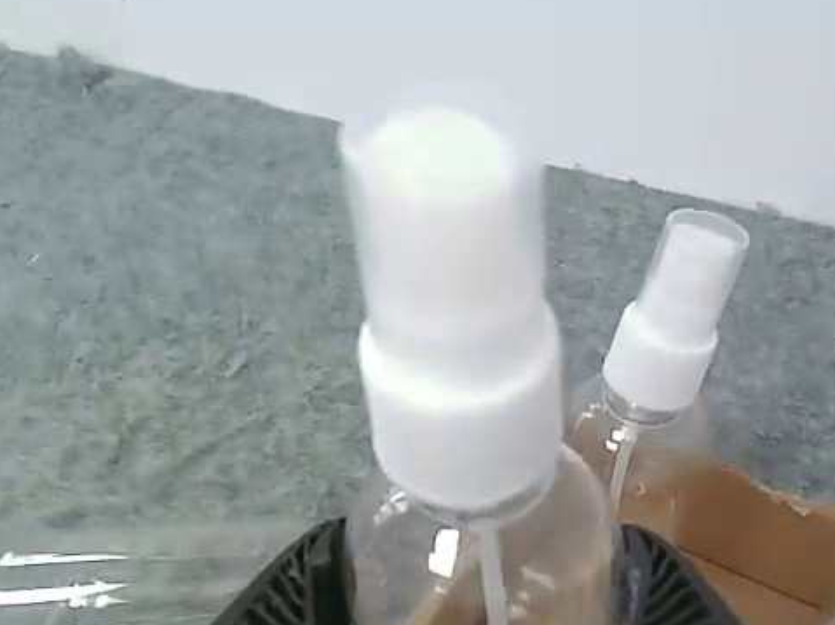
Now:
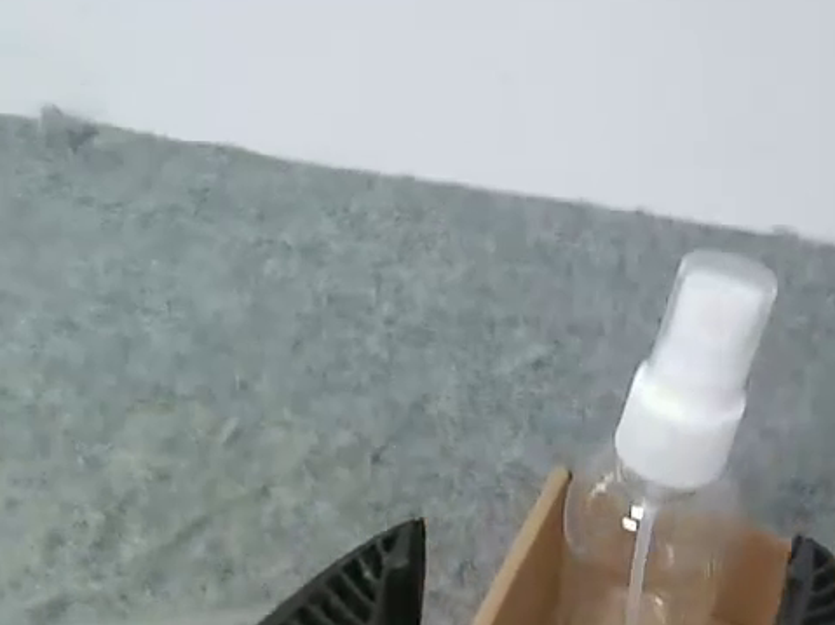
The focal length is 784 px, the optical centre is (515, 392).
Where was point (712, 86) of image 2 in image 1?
[706, 63]
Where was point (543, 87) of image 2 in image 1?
[546, 56]
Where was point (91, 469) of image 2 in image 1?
[105, 394]
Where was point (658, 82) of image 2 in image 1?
[656, 57]
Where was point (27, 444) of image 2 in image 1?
[43, 368]
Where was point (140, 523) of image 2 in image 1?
[152, 445]
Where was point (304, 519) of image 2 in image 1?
[306, 449]
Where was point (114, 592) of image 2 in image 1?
[127, 506]
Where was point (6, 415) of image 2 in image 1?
[22, 339]
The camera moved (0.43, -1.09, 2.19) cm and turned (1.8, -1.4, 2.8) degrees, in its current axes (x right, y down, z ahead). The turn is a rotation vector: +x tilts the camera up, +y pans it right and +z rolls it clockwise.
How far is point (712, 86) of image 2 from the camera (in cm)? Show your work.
In image 1: (706, 63)
Lens distortion: small
With the camera's turn undone = (706, 63) rotated by (-1.8, 1.4, -2.8) degrees = (708, 80)
Shift in y = 80 − 86 = -6 px, too small to triangulate
Depth by eye ≈ 34.1 cm
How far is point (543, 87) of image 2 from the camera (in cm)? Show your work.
In image 1: (546, 56)
Lens distortion: small
With the camera's turn undone = (546, 56) rotated by (-1.8, 1.4, -2.8) degrees = (549, 83)
Shift in x = 549 − 543 = 6 px, too small to triangulate
Depth by eye ≈ 36.3 cm
